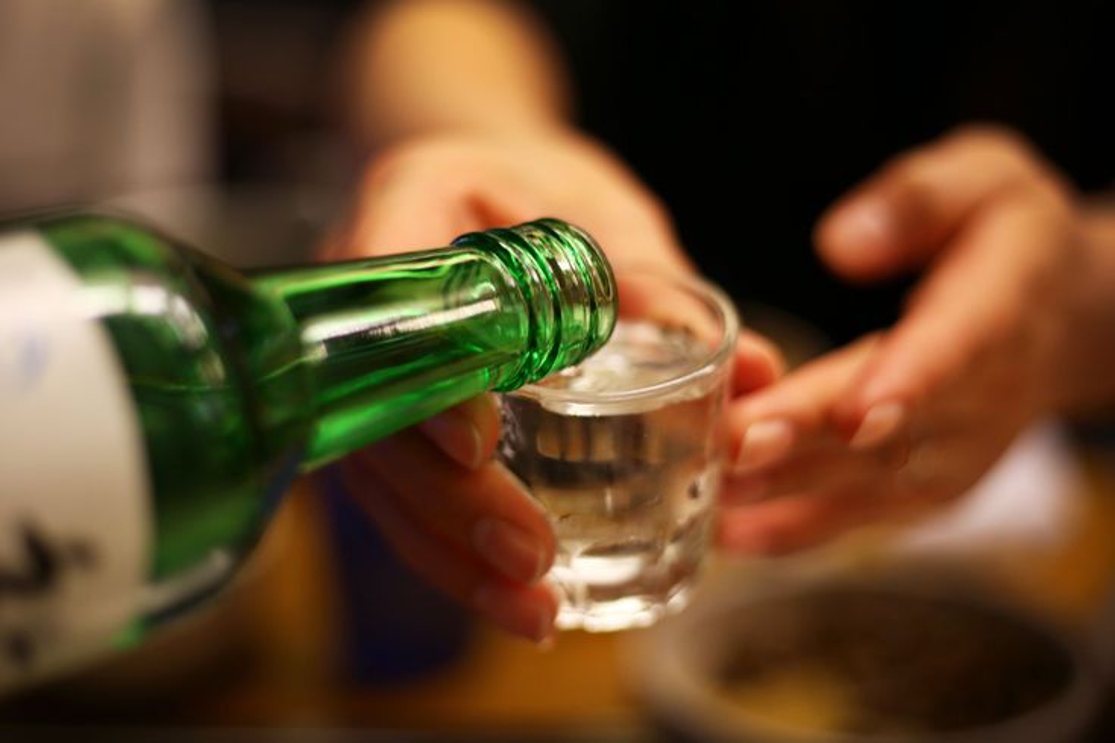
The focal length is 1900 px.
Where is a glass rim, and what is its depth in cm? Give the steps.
Pixel: (674, 382)
Edges: (510, 395), (731, 304)
Apparent size = sqrt((731 - 510)**2 + (395 - 304)**2) = 239 px
Real size ~ 5.0 cm
Distance from the camera = focal length * real size / apparent size = 1900 * 5.0 / 239 = 39.7 cm
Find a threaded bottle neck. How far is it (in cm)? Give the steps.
Pixel: (554, 291)
Edges: (531, 222), (575, 363)
Apparent size = sqrt((575 - 531)**2 + (363 - 222)**2) = 148 px
Real size ~ 2.8 cm
Distance from the camera = focal length * real size / apparent size = 1900 * 2.8 / 148 = 35.9 cm
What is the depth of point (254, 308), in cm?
34.8
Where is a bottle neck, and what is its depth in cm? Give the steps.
Pixel: (442, 326)
Edges: (302, 366), (609, 275)
Apparent size = sqrt((609 - 302)**2 + (366 - 275)**2) = 320 px
Real size ~ 6.0 cm
Distance from the camera = focal length * real size / apparent size = 1900 * 6.0 / 320 = 35.6 cm
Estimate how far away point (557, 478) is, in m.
0.389
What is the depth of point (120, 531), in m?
0.320
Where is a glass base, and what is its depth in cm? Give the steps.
Pixel: (621, 611)
Edges: (555, 622), (687, 601)
Apparent size = sqrt((687 - 555)**2 + (622 - 601)**2) = 134 px
Real size ~ 2.9 cm
Distance from the camera = focal length * real size / apparent size = 1900 * 2.9 / 134 = 41.1 cm
